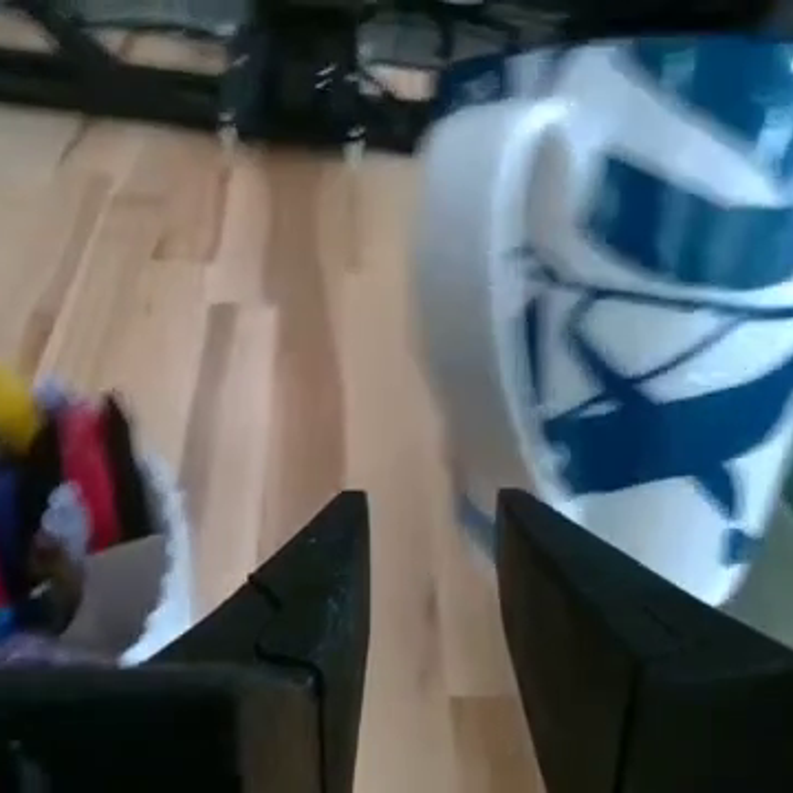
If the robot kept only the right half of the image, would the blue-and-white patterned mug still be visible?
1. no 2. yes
2
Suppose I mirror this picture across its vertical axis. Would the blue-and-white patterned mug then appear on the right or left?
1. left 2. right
1
